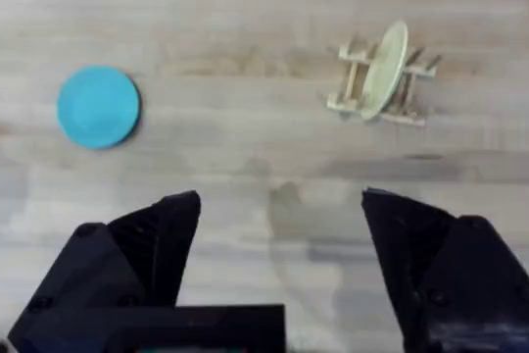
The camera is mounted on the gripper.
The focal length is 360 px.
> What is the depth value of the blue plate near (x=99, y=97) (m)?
0.494 m
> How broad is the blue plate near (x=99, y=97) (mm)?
115 mm
